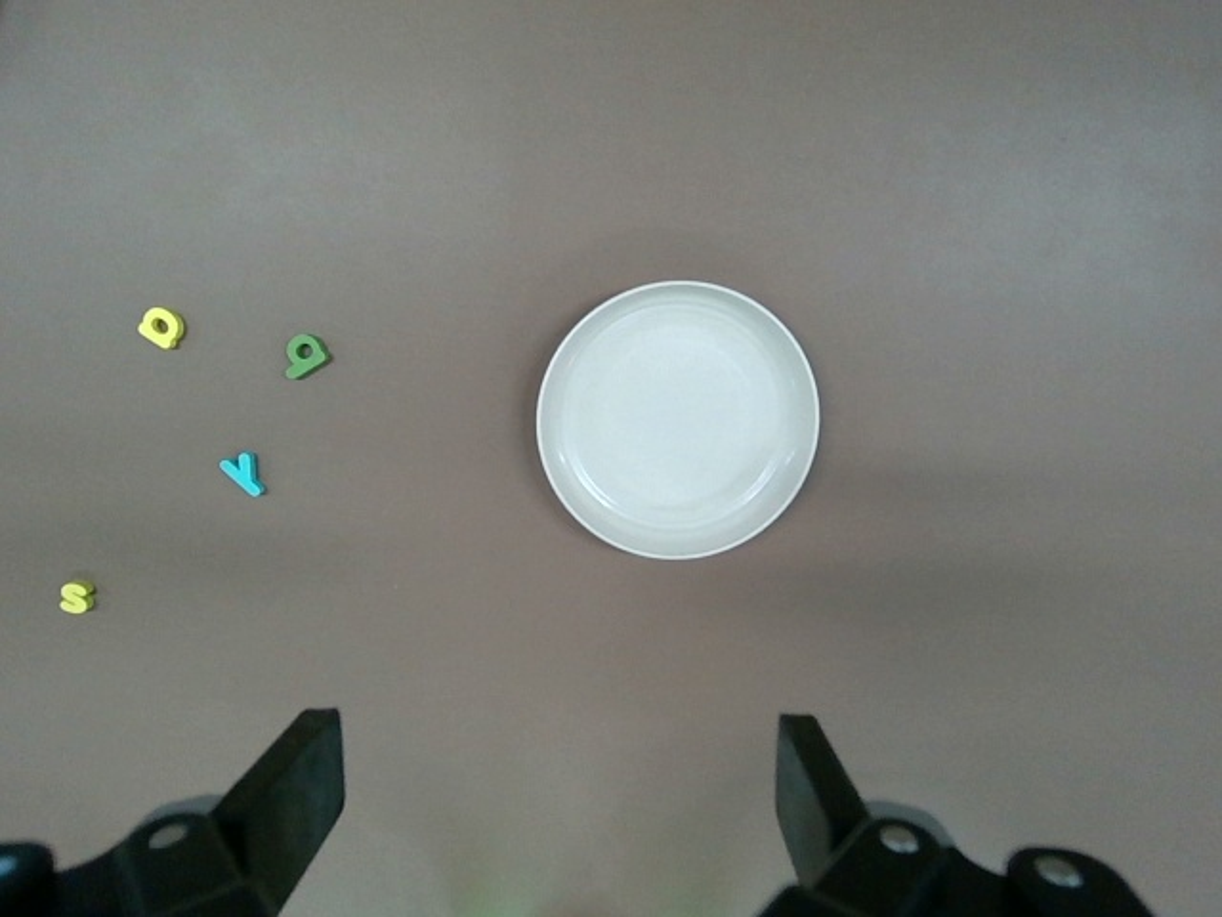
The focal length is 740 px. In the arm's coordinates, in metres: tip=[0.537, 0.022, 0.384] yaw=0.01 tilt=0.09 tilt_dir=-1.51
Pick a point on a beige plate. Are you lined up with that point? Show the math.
Beige plate: at (678, 423)
Where the gripper would land: (593, 437)
Gap right in the image ≈ 0.062 m
Gap up in the image ≈ 0.009 m
Image right, in the arm's axes = (cos(yaw), sin(yaw)) = (cos(0.01), sin(0.01)) = (1.000, 0.010)
Image up, in the arm's axes = (-sin(yaw), cos(yaw)) = (-0.010, 1.000)
Move = gap right * image right + gap up * image up = 0.062 * (1.000, 0.010) + 0.009 * (-0.010, 1.000) = (0.062, 0.010) m
New position = tip + move = (0.537, 0.022) + (0.062, 0.010) = (0.599, 0.032) m
Length of the move = sqrt(0.062^2 + 0.010^2) = 0.063 m
Lined up (within 0.02 m)? 0.063 >= 0.02, so no
